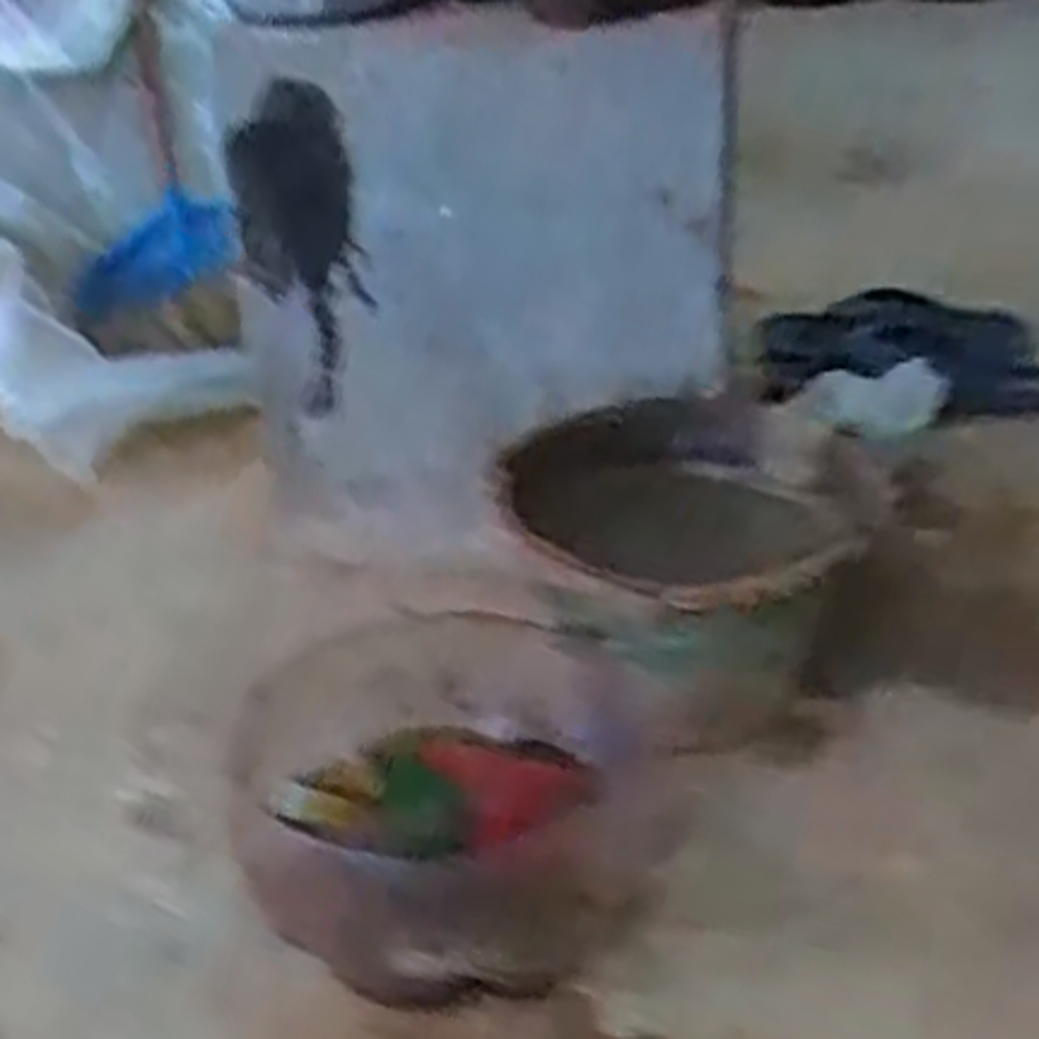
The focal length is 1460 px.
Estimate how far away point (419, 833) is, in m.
0.795
